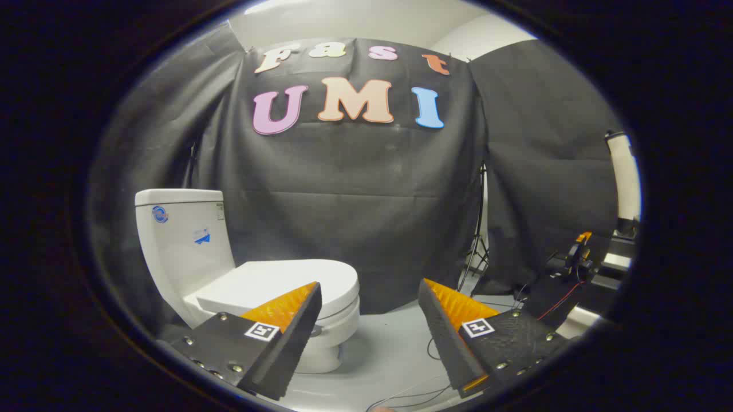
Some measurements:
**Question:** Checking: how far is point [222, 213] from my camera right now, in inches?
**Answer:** It's about 22.0in away.

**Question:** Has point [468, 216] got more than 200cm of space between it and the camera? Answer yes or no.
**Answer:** No

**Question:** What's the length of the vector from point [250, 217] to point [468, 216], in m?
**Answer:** It comes to 1.199m.

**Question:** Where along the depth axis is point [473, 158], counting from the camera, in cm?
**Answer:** 94.8cm from the camera.

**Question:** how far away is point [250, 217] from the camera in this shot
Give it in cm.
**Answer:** Around 80.7cm.

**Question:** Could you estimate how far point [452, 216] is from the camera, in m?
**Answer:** Somewhere near 0.948m.

